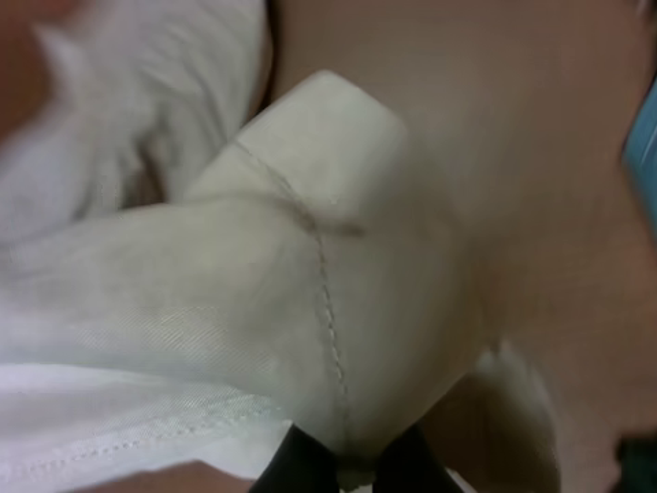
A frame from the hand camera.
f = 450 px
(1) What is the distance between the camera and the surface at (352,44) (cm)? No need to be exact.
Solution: 37 cm
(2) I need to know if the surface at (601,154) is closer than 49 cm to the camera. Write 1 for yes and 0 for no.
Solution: 1
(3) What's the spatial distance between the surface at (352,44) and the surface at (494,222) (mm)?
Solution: 187 mm
